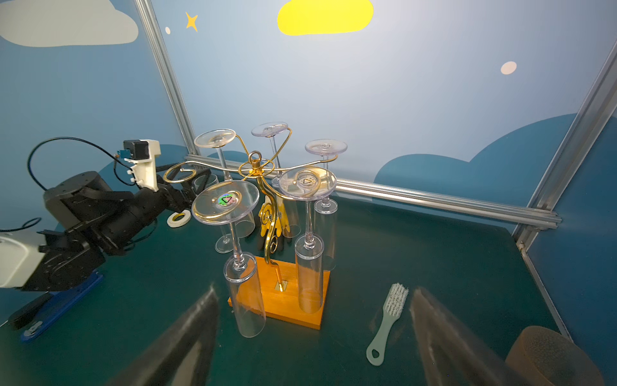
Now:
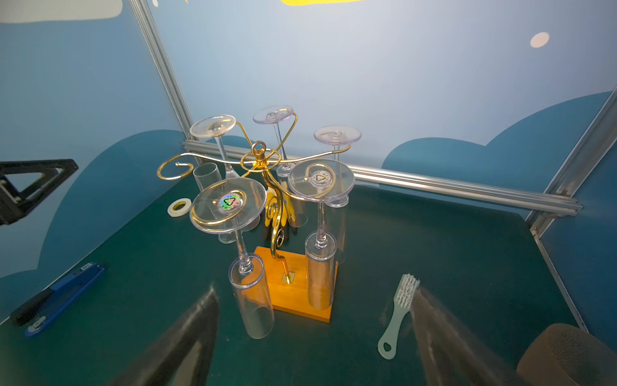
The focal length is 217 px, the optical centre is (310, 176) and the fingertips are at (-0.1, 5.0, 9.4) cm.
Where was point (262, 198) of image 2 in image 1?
[255, 197]
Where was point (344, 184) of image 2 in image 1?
[328, 186]
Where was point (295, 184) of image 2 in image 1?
[286, 187]
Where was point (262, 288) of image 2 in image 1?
[256, 294]
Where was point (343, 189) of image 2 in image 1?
[327, 189]
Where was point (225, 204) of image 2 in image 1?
[223, 201]
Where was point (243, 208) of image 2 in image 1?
[238, 205]
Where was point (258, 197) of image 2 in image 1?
[252, 196]
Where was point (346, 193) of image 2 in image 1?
[331, 195]
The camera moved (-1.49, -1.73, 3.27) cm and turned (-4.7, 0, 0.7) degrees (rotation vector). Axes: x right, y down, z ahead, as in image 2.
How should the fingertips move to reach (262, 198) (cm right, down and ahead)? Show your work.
Same point in image 1: (255, 197)
Lens distortion: small
Without the rotation = (255, 197) rotated by (4.7, 0, -0.7) degrees = (255, 180)
Disparity in y = 180 − 198 = -18 px
Pixels from centre = 180 − 176 = 4 px
Depth = (focal length × move down − pixels from centre × move ahead) / disparity = (217 × (-1.73) − 4 × 3.27) / (-18) = (-375.41 − 13.08) / (-18) = -388.49 / (-18) = 21.6 cm
Right of the camera = (x − centre x) × depth / focal length = (262 − 310) × 21.6 / 217 = -4.8 cm
Down from the camera = (y − centre y) × depth / focal length = (198 − 176) × 21.6 / 217 = 2.2 cm
Offset = (right, down, depth) − fingertips = (-4.8, 2.2, 21.6) − (-0.1, 5.0, 9.4) = (-4.7, -2.8, 12.2) cm
If I closed now, would that point be between the fingertips? no
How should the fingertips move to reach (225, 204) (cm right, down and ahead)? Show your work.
Same point in image 1: (223, 201)
Lens distortion: small
Without the rotation = (223, 201) rotated by (4.7, 0, -0.7) degrees = (224, 184)
Disparity in y = 184 − 204 = -20 px
Pixels from centre = 184 − 176 = 8 px
Depth = (focal length × move down − pixels from centre × move ahead) / disparity = (217 × (-1.73) − 8 × 3.27) / (-20) = (-375.41 − 26.16) / (-20) = -401.57 / (-20) = 20.1 cm
Right of the camera = (x − centre x) × depth / focal length = (225 − 310) × 20.1 / 217 = -7.9 cm
Down from the camera = (y − centre y) × depth / focal length = (204 − 176) × 20.1 / 217 = 2.6 cm
Offset = (right, down, depth) − fingertips = (-7.9, 2.6, 20.1) − (-0.1, 5.0, 9.4) = (-7.8, -2.4, 10.7) cm
If I closed now, would that point be between the fingertips? no
